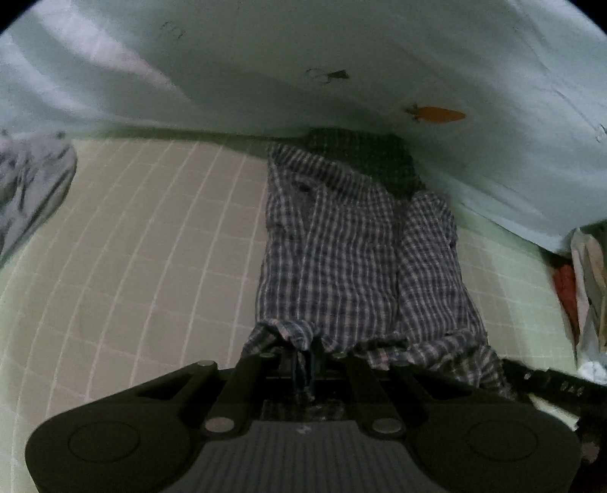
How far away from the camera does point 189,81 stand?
0.270 m

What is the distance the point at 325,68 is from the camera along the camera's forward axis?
24.1 centimetres

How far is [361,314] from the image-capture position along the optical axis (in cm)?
24.6

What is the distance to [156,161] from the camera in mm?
364

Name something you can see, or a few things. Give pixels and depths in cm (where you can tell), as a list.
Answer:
- orange carrot (436, 114): 25.9 cm
- checked shirt (342, 247)
- grey crumpled garment (34, 182)
- pale blanket (342, 46): 21.2 cm
- green gridded sheet (152, 247): 27.7 cm

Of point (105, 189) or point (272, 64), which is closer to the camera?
point (272, 64)

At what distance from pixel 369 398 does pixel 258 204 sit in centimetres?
32.1

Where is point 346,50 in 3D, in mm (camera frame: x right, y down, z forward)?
(42, -220, 215)

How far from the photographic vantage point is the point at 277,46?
0.223 meters

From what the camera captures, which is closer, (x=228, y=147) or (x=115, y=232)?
(x=115, y=232)

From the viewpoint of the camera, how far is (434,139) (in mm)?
298

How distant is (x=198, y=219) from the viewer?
316 mm

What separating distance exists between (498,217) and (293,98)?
1.325ft

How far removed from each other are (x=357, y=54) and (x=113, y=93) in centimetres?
32.0

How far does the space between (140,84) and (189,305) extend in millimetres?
297

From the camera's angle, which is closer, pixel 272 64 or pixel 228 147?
pixel 272 64

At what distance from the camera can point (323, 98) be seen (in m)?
0.282

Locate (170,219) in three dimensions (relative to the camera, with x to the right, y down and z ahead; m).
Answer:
(-0.160, -0.062, 0.307)
